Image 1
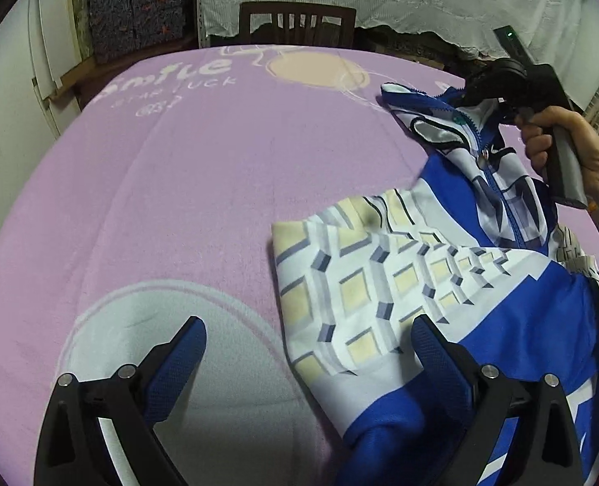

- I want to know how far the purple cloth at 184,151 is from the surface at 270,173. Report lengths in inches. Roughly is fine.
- Around 3 inches
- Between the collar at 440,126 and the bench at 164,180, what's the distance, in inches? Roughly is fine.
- Around 10 inches
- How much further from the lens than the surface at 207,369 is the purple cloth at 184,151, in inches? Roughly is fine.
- Around 4 inches
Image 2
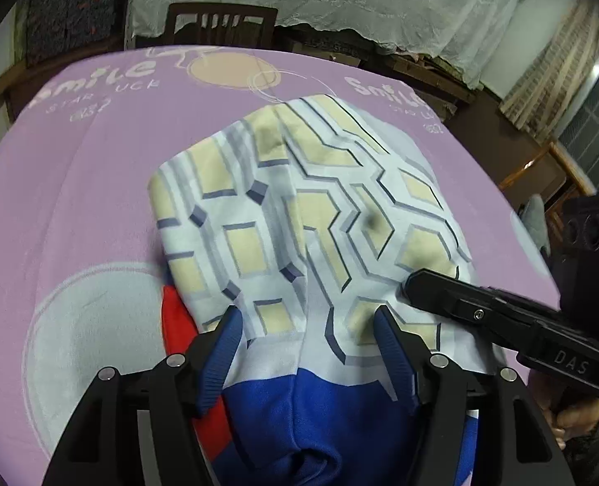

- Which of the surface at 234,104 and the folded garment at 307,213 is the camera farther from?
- The surface at 234,104
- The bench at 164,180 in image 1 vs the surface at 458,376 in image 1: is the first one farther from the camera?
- Yes
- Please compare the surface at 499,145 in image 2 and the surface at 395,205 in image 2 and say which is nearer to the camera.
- The surface at 395,205 in image 2
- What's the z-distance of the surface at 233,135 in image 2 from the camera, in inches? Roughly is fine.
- Around 5 inches
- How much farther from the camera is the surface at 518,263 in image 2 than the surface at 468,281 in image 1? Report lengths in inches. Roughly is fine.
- 6 inches
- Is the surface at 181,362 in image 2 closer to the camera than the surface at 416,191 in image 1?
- Yes
